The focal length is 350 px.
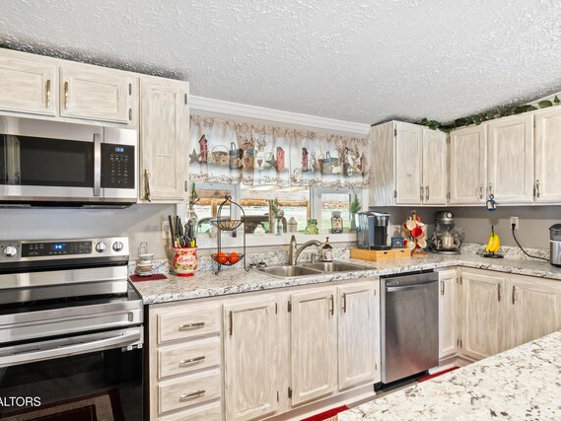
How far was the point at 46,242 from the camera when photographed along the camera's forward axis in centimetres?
198

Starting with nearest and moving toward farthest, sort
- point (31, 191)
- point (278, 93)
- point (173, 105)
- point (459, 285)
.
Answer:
point (31, 191) → point (173, 105) → point (278, 93) → point (459, 285)

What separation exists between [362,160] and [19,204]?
108 inches

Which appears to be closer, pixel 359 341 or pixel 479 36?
pixel 479 36

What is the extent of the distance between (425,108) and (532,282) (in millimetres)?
1618

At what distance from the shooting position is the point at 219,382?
1.98m

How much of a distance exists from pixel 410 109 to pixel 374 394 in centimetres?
238

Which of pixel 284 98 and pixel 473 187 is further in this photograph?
pixel 473 187

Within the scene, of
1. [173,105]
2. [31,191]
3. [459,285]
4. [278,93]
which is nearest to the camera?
[31,191]

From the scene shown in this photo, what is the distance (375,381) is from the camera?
264cm

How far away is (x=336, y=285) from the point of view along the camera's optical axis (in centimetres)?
244

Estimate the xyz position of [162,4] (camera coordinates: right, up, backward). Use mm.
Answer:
(-535, 929, -1564)

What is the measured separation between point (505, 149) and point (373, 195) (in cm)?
116

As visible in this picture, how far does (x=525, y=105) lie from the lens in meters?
3.03

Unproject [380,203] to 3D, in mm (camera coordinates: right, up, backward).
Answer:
(957, 66, -3426)

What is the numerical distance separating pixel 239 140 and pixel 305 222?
978 millimetres

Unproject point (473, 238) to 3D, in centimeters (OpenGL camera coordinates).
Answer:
(201, -29, -373)

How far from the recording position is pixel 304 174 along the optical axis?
10.2ft

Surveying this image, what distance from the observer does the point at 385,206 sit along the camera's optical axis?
351cm

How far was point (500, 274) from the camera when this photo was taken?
2845 mm

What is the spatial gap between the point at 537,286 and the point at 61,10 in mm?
3375

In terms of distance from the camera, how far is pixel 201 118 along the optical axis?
264 cm
